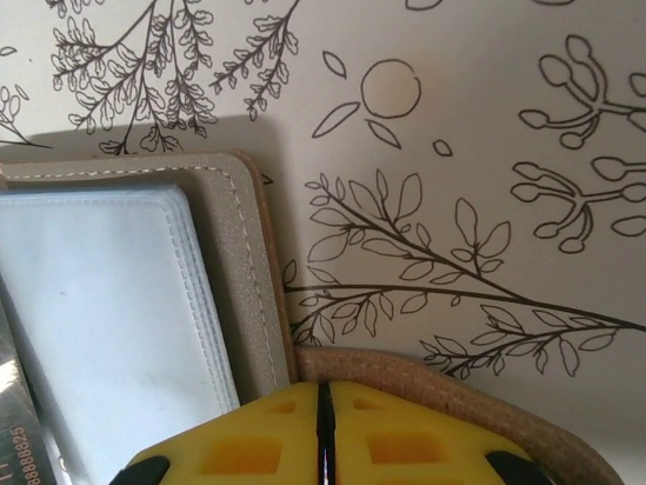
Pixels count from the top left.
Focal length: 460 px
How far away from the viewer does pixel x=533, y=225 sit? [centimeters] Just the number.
6.9

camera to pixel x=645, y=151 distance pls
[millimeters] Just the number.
61

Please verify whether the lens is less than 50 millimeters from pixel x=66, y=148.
No

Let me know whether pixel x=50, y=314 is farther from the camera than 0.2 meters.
No

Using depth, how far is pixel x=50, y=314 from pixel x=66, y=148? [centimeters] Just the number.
3.7

